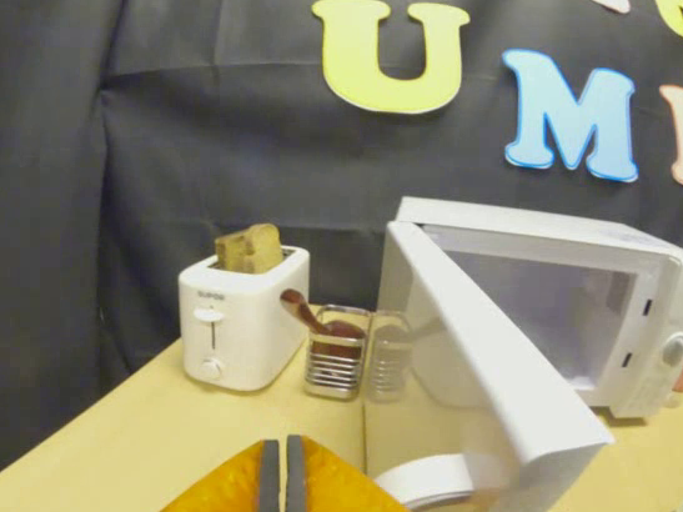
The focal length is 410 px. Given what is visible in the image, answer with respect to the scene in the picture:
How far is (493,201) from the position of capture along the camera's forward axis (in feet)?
2.76

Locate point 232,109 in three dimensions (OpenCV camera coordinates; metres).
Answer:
(-0.225, -0.364, 0.790)

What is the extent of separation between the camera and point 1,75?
478 mm

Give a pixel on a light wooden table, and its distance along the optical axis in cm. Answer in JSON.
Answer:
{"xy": [130, 457], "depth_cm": 33.4}

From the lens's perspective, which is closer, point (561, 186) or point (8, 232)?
point (8, 232)

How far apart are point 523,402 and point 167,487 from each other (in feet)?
1.18

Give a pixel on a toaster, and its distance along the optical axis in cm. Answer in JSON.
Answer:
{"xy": [240, 319], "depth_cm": 46.5}

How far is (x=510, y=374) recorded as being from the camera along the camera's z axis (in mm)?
133

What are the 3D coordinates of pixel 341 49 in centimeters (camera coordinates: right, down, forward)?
(1.7, -52.0, 78.2)

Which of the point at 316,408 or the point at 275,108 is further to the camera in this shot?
the point at 275,108

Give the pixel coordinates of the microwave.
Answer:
[579,307]

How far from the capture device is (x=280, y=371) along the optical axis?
555mm

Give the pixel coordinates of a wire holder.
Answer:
[337, 367]

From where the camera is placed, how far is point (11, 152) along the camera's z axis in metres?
0.54

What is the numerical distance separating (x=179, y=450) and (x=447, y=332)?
13.81 inches

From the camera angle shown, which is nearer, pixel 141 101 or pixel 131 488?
pixel 131 488

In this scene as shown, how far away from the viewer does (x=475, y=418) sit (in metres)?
0.13

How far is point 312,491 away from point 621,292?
0.51 meters

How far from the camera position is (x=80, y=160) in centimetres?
71.5

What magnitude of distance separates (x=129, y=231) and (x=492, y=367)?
90.0 cm

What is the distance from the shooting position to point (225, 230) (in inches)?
33.32
